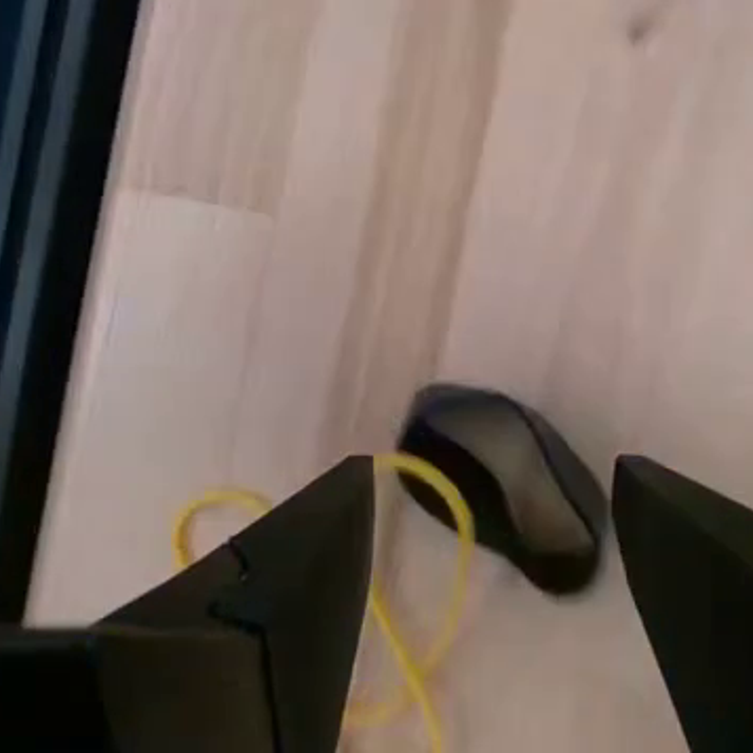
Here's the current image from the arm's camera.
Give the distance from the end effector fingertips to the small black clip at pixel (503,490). 26 mm
